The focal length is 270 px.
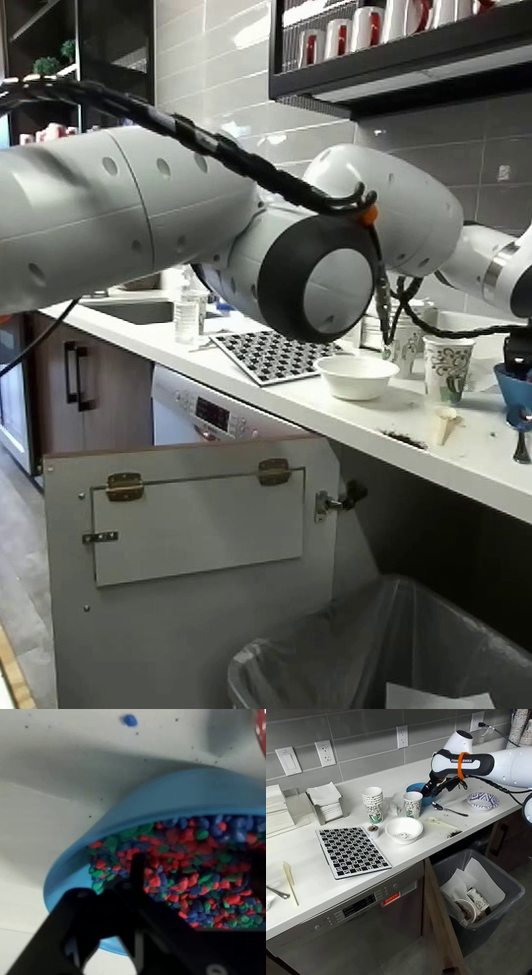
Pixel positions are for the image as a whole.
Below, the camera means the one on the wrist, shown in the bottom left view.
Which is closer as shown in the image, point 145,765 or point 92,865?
point 145,765

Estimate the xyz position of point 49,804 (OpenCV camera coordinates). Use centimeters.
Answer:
(-5.5, -2.5, 18.5)

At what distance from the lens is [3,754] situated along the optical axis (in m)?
0.157

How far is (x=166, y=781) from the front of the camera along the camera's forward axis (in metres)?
0.136

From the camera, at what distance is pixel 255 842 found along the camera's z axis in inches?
5.40

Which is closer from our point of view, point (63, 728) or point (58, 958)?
point (58, 958)

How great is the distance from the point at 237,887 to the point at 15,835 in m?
0.167

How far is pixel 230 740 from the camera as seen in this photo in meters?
0.140

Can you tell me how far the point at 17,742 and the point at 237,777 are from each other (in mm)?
119

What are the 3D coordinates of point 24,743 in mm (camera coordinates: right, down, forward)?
(-58, -54, 150)

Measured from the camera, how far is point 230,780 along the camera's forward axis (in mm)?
122

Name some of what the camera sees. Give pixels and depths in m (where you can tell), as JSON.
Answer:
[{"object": "cereal", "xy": [205, 895]}, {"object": "blue bowl", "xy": [205, 788], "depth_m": 0.108}]

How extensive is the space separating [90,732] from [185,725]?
4.9 cm

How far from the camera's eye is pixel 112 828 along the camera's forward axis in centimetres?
10.0

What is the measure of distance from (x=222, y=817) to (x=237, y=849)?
0.111ft

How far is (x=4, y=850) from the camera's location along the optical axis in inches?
9.00

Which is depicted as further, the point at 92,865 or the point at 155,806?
the point at 92,865

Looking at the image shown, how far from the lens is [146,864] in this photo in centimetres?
16.6
